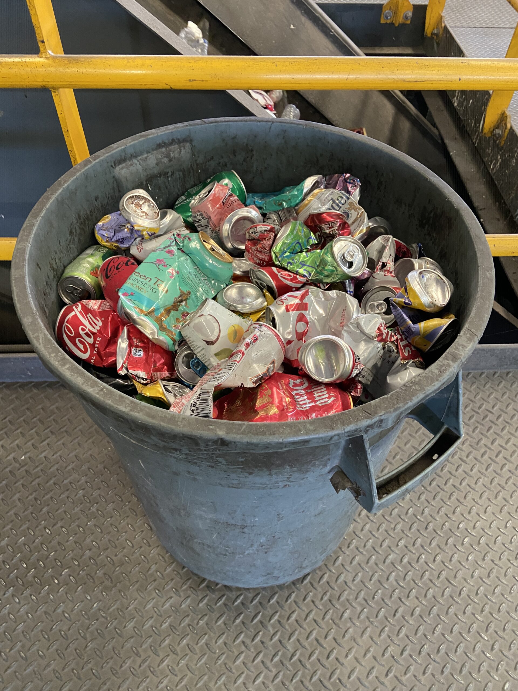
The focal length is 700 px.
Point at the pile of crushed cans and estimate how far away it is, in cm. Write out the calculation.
Location: (254, 300)
Edge pixels: (61, 295), (447, 303)
Apparent span = √((447 - 61)² + (303 - 295)²) = 386 px
True span ≈ 48.4 cm
Distance from the camera = focal length × true span / apparent span = 700 × 48.4 / 386 = 87.8 cm
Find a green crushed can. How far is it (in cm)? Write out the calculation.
Location: (316, 259)
Edge pixels: (274, 244), (366, 266)
Apparent span = √((366 - 274)² + (266 - 244)²) = 95 px
True span ≈ 12.3 cm
Distance from the camera = focal length × true span / apparent span = 700 × 12.3 / 95 = 90.6 cm
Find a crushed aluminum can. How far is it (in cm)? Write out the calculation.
Location: (282, 401)
Edge pixels: (213, 406), (350, 396)
Apparent span = √((350 - 213)² + (406 - 396)²) = 137 px
True span ≈ 14.8 cm
Distance from the camera = focal length × true span / apparent span = 700 × 14.8 / 137 = 75.6 cm
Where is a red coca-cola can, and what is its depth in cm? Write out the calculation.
Location: (90, 332)
Edge pixels: (65, 306), (116, 363)
Apparent span = √((116 - 65)² + (363 - 306)²) = 76 px
True span ≈ 9.3 cm
Distance from the camera = focal length × true span / apparent span = 700 × 9.3 / 76 = 85.7 cm
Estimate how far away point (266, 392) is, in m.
0.756
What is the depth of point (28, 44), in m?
1.239
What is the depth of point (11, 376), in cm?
129.7
